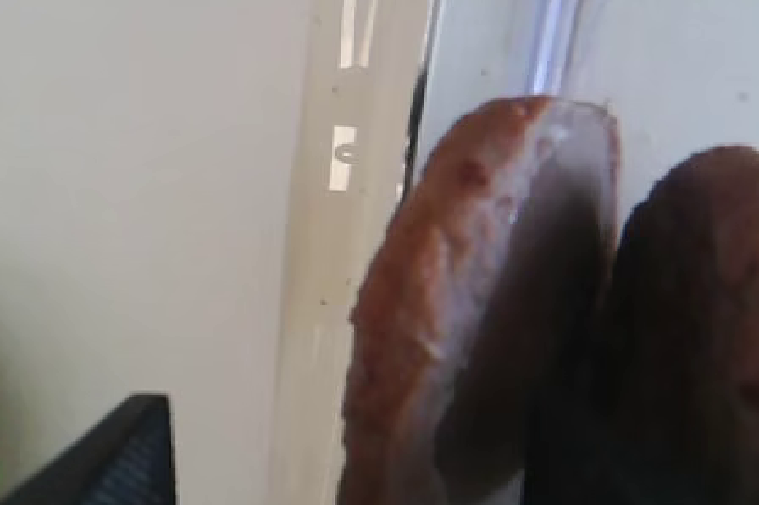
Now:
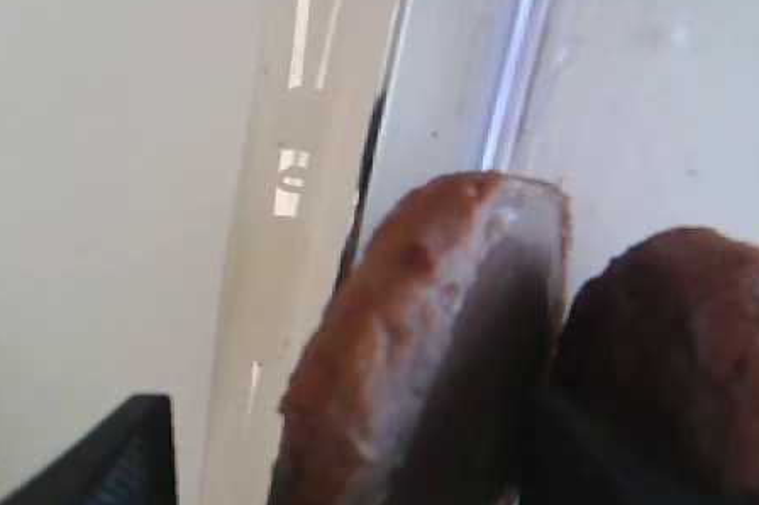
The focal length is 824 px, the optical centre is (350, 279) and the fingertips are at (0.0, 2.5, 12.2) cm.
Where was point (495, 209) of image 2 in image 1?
[546, 127]
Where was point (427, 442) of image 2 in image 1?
[489, 347]
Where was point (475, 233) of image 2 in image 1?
[526, 149]
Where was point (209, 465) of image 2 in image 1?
[280, 400]
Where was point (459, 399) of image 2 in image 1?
[519, 310]
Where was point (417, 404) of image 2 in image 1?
[478, 310]
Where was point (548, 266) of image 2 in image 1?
[598, 192]
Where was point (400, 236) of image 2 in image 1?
[455, 155]
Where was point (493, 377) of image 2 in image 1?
[550, 292]
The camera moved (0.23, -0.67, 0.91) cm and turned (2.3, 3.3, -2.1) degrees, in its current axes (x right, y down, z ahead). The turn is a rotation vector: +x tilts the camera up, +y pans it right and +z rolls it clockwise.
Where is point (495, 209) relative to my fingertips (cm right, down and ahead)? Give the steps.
In image 1: (546, 127)
Lens distortion: small
With the camera's turn undone = (546, 127) rotated by (-2.3, -3.3, 2.1) degrees = (500, 169)
Shift in y = 169 − 209 = -40 px
Pixels from centre = 169 − 279 = -110 px
Depth = (focal length × move down − pixels from centre × move ahead) ÷ shift = (824 × (-0.67) − (-110) × 0.91) ÷ (-40) = (-552.08 − (-100.1)) ÷ (-40) = -451.98 ÷ (-40) = 11.3 cm
Right of the camera = (x − centre x) × depth ÷ focal length = (495 − 350) × 11.3 ÷ 824 = 2.0 cm
Down from the camera = (y − centre y) × depth ÷ focal length = (209 − 279) × 11.3 ÷ 824 = -1.0 cm
From the fingertips = (right, down, depth) − fingertips = (2.0, -1.0, 11.3) − (0.0, 2.5, 12.2) = (2.0, -3.5, -0.9) cm
Would the fingertips close on that exact spot? no
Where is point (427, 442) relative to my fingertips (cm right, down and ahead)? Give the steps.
In image 1: (489, 347)
Lens distortion: small
With the camera's turn undone = (489, 347) rotated by (-2.3, -3.3, 2.1) degrees = (438, 384)
Shift in y = 384 − 442 = -58 px
Pixels from centre = 384 − 279 = 105 px
Depth = (focal length × move down − pixels from centre × move ahead) ÷ shift = (824 × (-0.67) − 105 × 0.91) ÷ (-58) = (-552.08 − 95.55) ÷ (-58) = -647.63 ÷ (-58) = 11.2 cm
Right of the camera = (x − centre x) × depth ÷ focal length = (427 − 350) × 11.2 ÷ 824 = 1.0 cm
Down from the camera = (y − centre y) × depth ÷ focal length = (442 − 279) × 11.2 ÷ 824 = 2.2 cm
From the fingertips = (right, down, depth) − fingertips = (1.0, 2.2, 11.2) − (0.0, 2.5, 12.2) = (1.0, -0.3, -1.0) cm
Would the fingertips close on that exact spot? yes
